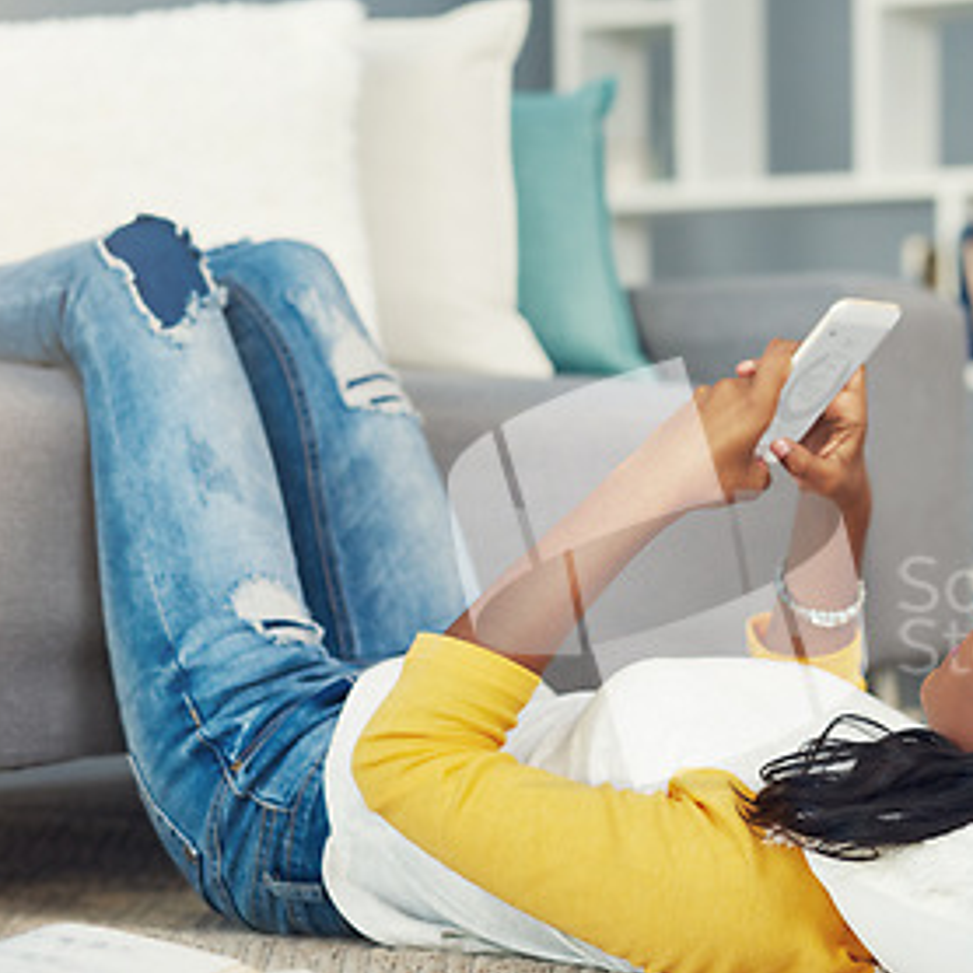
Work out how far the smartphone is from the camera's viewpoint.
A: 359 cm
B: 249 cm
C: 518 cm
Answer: B
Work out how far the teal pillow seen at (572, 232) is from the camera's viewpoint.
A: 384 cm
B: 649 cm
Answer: A
